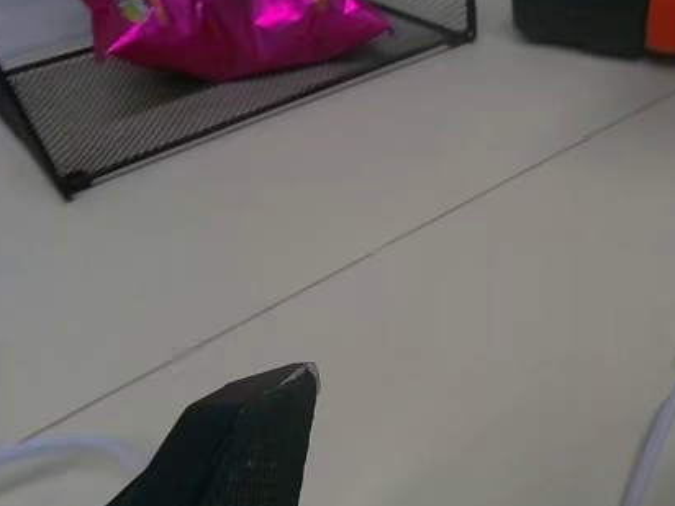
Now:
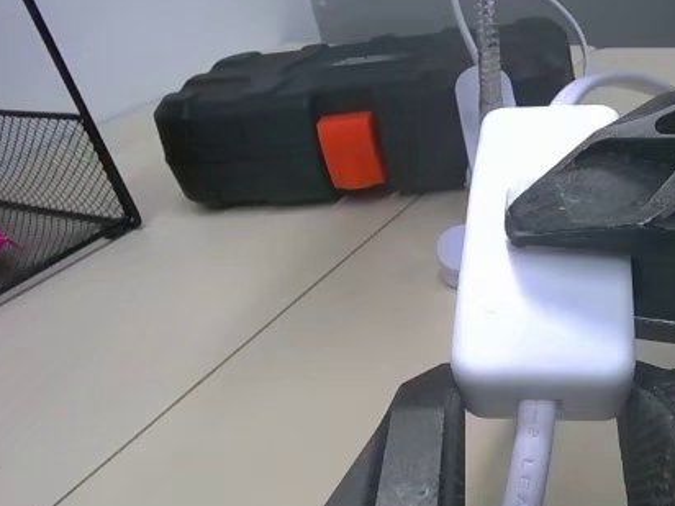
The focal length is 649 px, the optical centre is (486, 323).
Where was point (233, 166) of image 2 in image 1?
[567, 8]
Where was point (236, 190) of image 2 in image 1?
[560, 30]
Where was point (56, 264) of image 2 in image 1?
[408, 57]
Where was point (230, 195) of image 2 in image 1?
[553, 33]
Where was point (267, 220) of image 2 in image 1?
[578, 61]
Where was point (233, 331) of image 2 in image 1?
[554, 140]
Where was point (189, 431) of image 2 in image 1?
[525, 199]
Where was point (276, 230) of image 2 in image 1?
[585, 71]
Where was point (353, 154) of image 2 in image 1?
[673, 21]
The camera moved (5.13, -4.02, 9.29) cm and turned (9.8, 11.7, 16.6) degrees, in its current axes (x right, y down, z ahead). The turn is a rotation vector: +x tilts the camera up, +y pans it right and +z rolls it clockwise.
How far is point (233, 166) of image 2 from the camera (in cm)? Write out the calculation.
In image 1: (567, 8)
Lens distortion: small
With the camera's turn undone = (567, 8) rotated by (-9.8, -11.7, -16.6) degrees = (362, 142)
Parallax in x = 362 - 233 = 129 px
Pixels from centre = 362 - 486 = -124 px
Depth = (focal length * move right - pixels from centre * move ahead) / parallax = (649 * 5.13 - (-124) * 9.29) / 129 = (3329.37 - (-1151.96)) / 129 = 4481.33 / 129 = 34.7 cm
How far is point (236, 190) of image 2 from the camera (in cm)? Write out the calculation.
In image 1: (560, 30)
Lens distortion: small
With the camera's turn undone = (560, 30) rotated by (-9.8, -11.7, -16.6) degrees = (361, 162)
Parallax in x = 361 - 236 = 125 px
Pixels from centre = 361 - 486 = -125 px
Depth = (focal length * move right - pixels from centre * move ahead) / parallax = (649 * 5.13 - (-125) * 9.29) / 125 = (3329.37 - (-1161.25)) / 125 = 4490.62 / 125 = 35.9 cm
